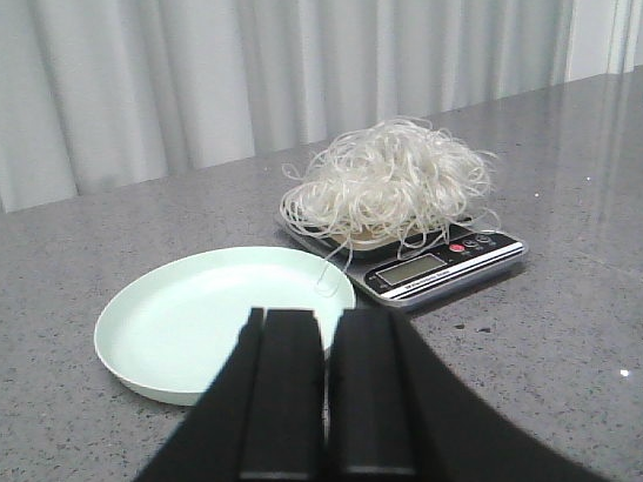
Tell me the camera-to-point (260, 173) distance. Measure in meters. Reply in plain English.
Approximately 0.76 metres.
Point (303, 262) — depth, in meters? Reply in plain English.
About 0.48 metres.
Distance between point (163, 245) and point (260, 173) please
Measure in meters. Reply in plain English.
I get 0.22 metres.
